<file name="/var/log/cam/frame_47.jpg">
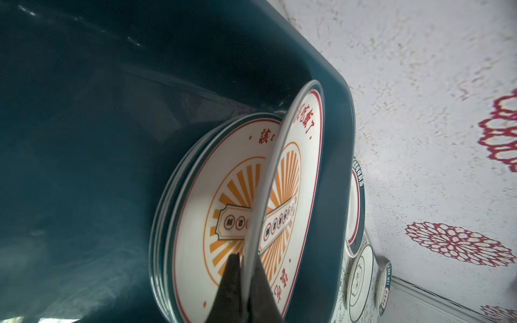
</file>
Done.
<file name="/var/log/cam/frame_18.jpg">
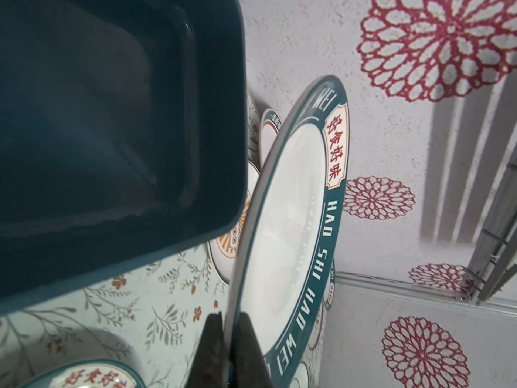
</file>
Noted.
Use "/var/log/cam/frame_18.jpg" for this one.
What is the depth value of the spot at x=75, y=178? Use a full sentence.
Measured from the camera, the spot at x=75, y=178 is 17.1 centimetres away.
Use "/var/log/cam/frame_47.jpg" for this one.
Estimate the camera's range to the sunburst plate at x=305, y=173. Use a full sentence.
The sunburst plate at x=305, y=173 has a depth from the camera of 18.3 centimetres.
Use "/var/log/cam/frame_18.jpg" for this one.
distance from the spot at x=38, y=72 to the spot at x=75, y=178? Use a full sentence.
The estimated distance from the spot at x=75, y=178 to the spot at x=38, y=72 is 7.2 centimetres.
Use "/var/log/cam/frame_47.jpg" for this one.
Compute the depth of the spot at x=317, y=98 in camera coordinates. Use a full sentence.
Judging by eye, the spot at x=317, y=98 is 14.7 centimetres from the camera.
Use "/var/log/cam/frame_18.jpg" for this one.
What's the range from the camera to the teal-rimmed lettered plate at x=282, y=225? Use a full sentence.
The picture puts the teal-rimmed lettered plate at x=282, y=225 at a depth of 15.7 centimetres.
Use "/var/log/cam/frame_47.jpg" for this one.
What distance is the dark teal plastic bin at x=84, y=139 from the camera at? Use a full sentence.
From the lens, the dark teal plastic bin at x=84, y=139 is about 10.5 centimetres away.
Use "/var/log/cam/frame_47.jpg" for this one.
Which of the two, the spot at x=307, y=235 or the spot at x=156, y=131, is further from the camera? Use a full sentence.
Of the spot at x=307, y=235 and the spot at x=156, y=131, the more remote from the camera is the spot at x=307, y=235.
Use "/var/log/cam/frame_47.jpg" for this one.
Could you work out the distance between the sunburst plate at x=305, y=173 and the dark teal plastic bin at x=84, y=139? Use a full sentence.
Measured in 3D, the distance from the sunburst plate at x=305, y=173 to the dark teal plastic bin at x=84, y=139 is 17.5 centimetres.
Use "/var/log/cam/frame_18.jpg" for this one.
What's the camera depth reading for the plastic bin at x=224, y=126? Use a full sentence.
The distance from the camera to the plastic bin at x=224, y=126 is 27.6 centimetres.
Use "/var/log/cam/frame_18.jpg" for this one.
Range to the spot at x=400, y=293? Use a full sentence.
The picture puts the spot at x=400, y=293 at a depth of 94.5 centimetres.
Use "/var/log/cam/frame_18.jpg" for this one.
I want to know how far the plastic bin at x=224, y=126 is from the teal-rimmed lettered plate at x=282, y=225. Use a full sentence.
In the real scene, the plastic bin at x=224, y=126 and the teal-rimmed lettered plate at x=282, y=225 are separated by 15.9 centimetres, point to point.
